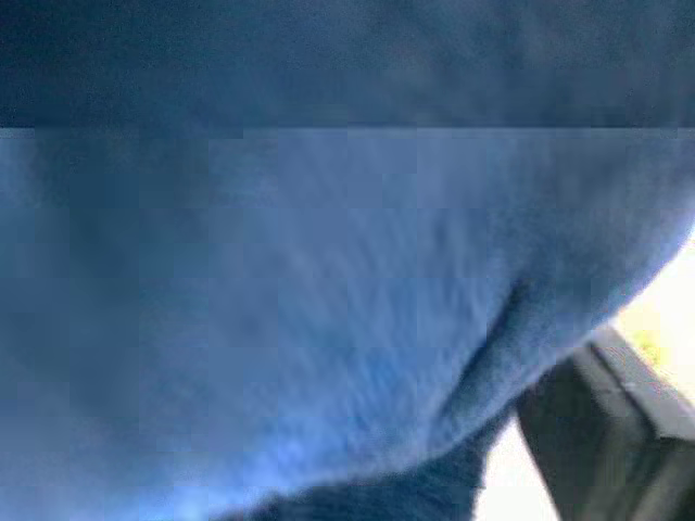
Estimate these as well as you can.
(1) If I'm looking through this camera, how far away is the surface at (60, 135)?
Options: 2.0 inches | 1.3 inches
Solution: 2.0 inches
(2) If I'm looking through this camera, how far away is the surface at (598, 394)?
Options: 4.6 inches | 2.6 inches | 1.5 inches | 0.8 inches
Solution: 2.6 inches
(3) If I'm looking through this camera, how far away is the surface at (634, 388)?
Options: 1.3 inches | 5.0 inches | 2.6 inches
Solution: 2.6 inches
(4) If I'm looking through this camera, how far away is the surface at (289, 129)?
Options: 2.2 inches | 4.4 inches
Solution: 2.2 inches
